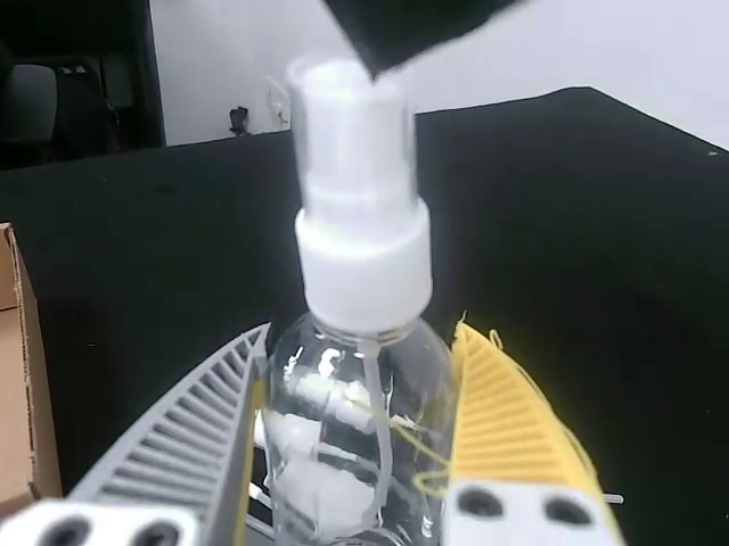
<question>nearer the camera? point x=88, y=160 or the bottle near x=342, y=477</question>
<answer>the bottle near x=342, y=477</answer>
<question>nearer the camera? point x=526, y=275 or point x=498, y=197</question>
<answer>point x=526, y=275</answer>
<question>nearer the camera? point x=100, y=337 or point x=613, y=225</question>
<answer>point x=100, y=337</answer>
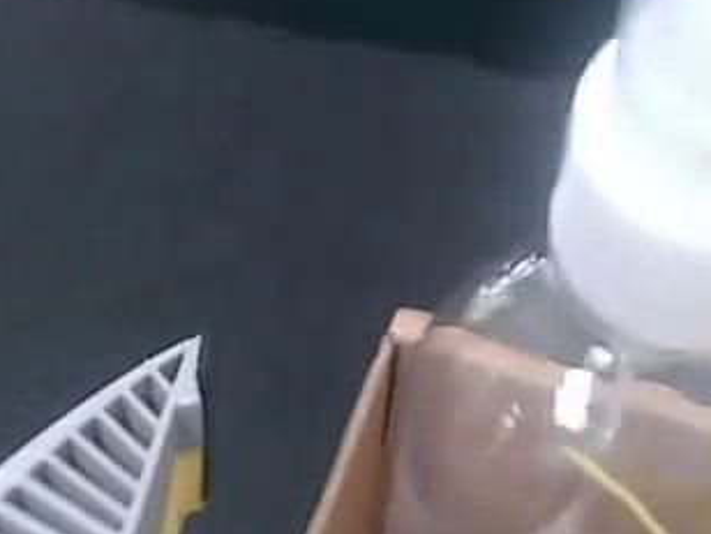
<question>nearer the camera? point x=285, y=461 or point x=248, y=197</question>
<answer>point x=285, y=461</answer>
